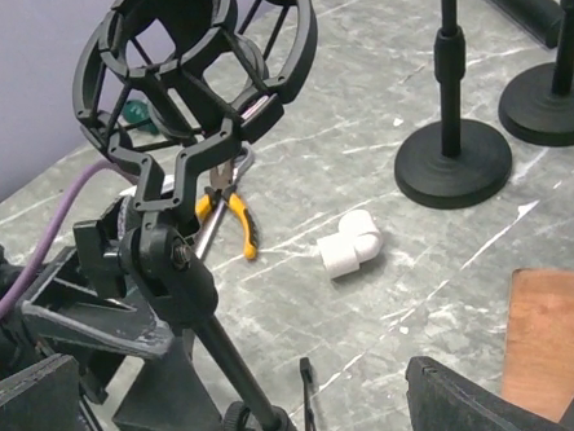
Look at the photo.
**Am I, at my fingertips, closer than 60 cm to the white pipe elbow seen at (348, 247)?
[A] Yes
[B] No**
[A] Yes

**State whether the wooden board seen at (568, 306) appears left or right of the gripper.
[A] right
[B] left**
[A] right

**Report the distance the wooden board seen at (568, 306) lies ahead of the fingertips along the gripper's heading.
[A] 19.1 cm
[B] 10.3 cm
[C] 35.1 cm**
[A] 19.1 cm

